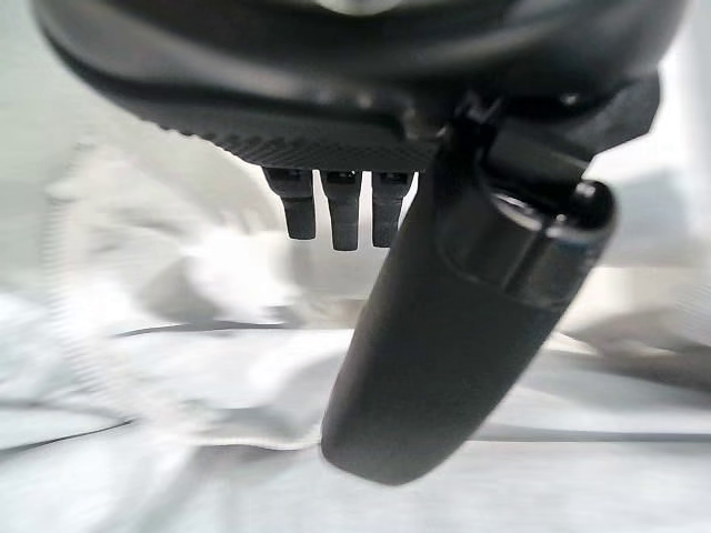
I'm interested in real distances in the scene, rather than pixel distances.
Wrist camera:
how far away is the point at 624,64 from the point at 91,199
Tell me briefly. Roughly 10.0 inches.
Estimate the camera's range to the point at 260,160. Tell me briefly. Close to 2.8 inches.
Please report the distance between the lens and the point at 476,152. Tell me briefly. Roughly 2.2 inches from the viewpoint.
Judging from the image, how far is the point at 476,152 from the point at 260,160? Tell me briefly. Estimated: 1.7 inches.
